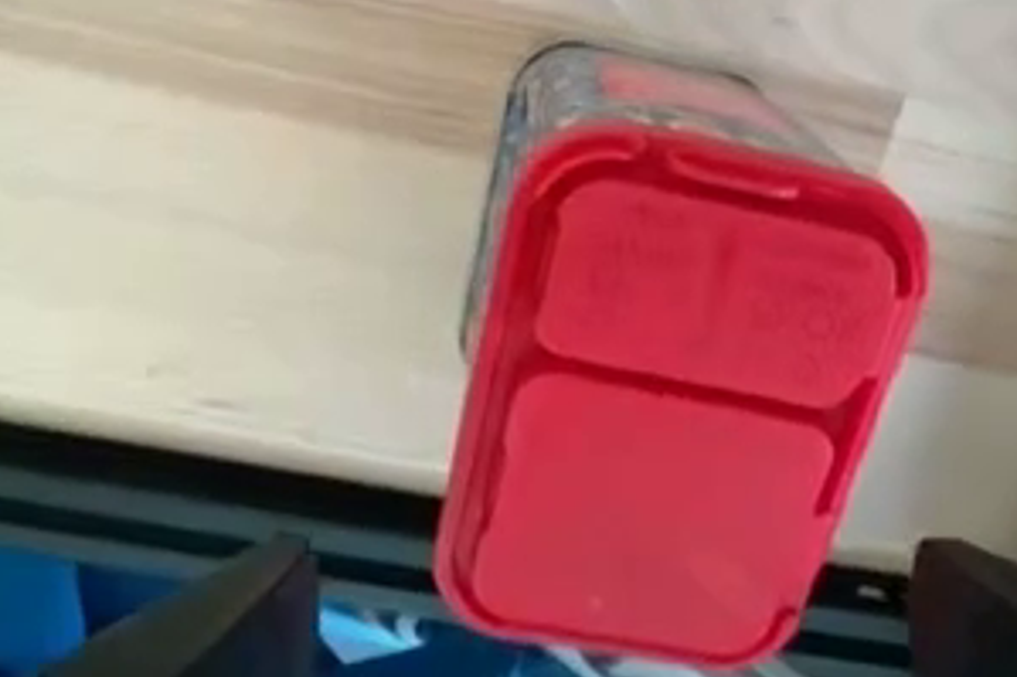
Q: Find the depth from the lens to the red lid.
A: 12.1 cm.
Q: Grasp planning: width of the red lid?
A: 4.6 cm.
